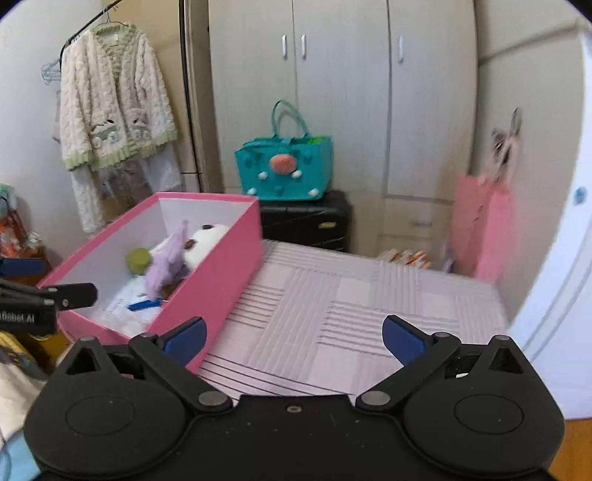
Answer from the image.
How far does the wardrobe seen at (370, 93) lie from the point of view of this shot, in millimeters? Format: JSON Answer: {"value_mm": 845}
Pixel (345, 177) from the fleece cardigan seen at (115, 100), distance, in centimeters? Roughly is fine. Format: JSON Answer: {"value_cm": 101}
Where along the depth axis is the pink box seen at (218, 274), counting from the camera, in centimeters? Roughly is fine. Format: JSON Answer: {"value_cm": 30}
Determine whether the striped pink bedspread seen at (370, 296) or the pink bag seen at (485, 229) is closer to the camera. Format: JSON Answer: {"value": "striped pink bedspread"}
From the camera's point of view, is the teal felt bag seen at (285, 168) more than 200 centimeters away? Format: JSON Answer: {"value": false}
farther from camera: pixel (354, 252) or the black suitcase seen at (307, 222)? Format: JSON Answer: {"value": "pixel (354, 252)"}
